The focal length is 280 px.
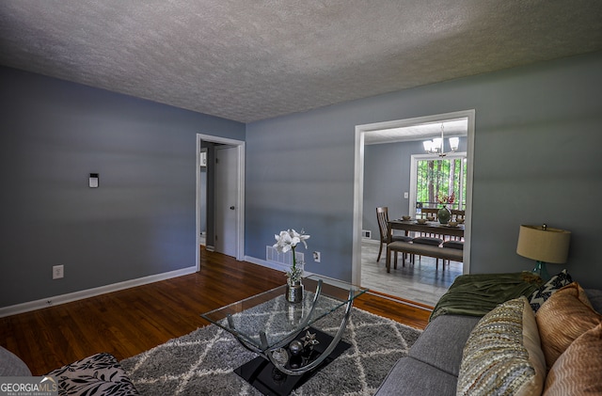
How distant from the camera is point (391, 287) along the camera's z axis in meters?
3.59

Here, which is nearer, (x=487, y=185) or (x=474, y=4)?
(x=474, y=4)

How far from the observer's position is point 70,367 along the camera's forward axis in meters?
1.30

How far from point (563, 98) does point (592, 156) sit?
52 centimetres

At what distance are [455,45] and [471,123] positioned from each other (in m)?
0.87

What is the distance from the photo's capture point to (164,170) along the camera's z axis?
377 centimetres

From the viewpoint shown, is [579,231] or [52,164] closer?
[579,231]

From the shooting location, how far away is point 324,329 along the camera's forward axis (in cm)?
243

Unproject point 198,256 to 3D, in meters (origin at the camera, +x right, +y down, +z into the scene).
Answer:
(-1.55, 0.88, 4.16)

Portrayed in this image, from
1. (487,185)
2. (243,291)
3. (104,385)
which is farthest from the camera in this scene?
(243,291)

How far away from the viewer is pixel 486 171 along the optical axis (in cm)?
261

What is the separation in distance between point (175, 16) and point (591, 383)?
2478 millimetres

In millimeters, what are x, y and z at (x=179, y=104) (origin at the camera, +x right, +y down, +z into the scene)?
(-1640, -1254, 3715)

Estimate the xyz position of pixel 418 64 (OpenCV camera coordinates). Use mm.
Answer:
(1035, -1181, 2439)

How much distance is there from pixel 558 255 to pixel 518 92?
1.42 m

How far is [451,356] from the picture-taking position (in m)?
1.36

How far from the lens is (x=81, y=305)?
116 inches

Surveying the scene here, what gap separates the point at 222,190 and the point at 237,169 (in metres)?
0.61

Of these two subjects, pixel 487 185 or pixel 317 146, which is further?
pixel 317 146

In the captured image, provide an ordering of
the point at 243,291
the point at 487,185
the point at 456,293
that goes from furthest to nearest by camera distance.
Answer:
the point at 243,291 > the point at 487,185 > the point at 456,293

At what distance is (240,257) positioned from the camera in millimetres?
4805

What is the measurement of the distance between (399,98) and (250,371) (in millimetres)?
3007

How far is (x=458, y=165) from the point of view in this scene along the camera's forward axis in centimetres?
585
